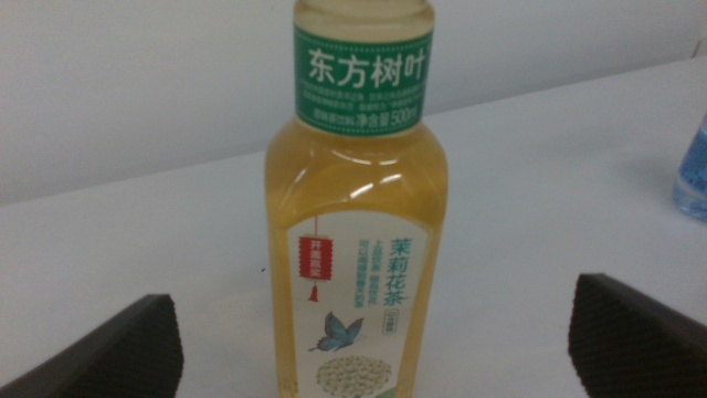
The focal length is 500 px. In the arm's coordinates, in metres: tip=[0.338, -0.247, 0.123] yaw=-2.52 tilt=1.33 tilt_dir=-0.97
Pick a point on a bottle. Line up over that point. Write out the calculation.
Bottle: pixel (357, 161)
Spot straight below the gripper: below the picture
Gap right in the picture ~ -0.003 m
Gap up in the picture ~ 0.058 m
Picture right, in the arm's axes = (cos(yaw), sin(yaw)) = (cos(-2.52), sin(-2.52)) = (-0.813, -0.582)
Picture up, in the arm's axes = (-sin(yaw), cos(yaw)) = (0.582, -0.813)
Move = gap right * picture right + gap up * picture up = -0.003 * (-0.813, -0.582) + 0.058 * (0.582, -0.813) = (0.036, -0.045) m
Goal = tip + move = (0.338, -0.247) + (0.036, -0.045) = (0.374, -0.292) m
Length of the move = sqrt(0.036**2 + (-0.045)**2) = 0.058 m
Already lined up (within 0.02 m)? 0.058 >= 0.02, so no
